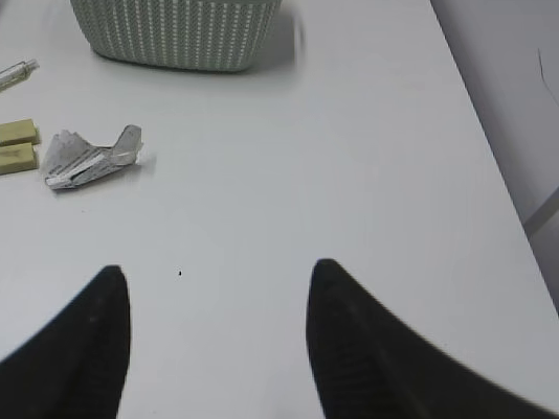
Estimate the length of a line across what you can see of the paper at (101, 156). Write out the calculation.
Physical span ≈ 7.7 cm
Opposite edges: (43, 162), (138, 153)
Span in pixels = √((138 − 43)² + (162 − 153)²) = 95 px
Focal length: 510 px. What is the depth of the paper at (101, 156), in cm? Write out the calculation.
Depth = focal length × physical span ÷ span in pixels = 510 × 7.7 ÷ 95 = 41.3 cm
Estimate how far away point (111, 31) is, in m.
0.473
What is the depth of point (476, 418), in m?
0.063
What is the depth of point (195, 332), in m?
0.346
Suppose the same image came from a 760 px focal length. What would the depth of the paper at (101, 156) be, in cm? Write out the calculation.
Depth = focal length × physical span ÷ span in pixels = 760 × 7.7 ÷ 95 = 61.6 cm
